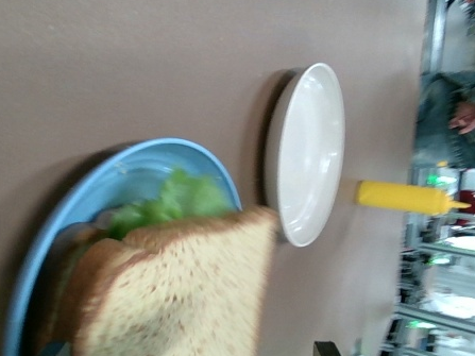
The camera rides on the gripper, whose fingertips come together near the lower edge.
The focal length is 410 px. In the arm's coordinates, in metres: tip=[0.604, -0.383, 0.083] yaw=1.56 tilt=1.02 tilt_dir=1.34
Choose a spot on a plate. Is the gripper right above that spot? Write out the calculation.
Plate: at (306, 136)
Where the gripper would land: (128, 324)
Offset right in the picture ≈ 0.349 m
Offset up in the picture ≈ 0.037 m
Picture right, in the arm's axes = (cos(yaw), sin(yaw)) = (cos(1.56), sin(1.56)) = (0.011, 1.000)
Picture up, in the arm's axes = (-sin(yaw), cos(yaw)) = (-1.000, 0.011)
Move = offset right · picture right + offset up · picture up = 0.349 · (0.011, 1.000) + 0.037 · (-1.000, 0.011) = (-0.033, 0.349) m
Target = tip + move = (0.604, -0.383) + (-0.033, 0.349) = (0.571, -0.034) m
Distance to move = √((-0.033)² + 0.349²) = 0.351 m
Lined up (within 0.02 m)? 0.351 ≥ 0.02, so no
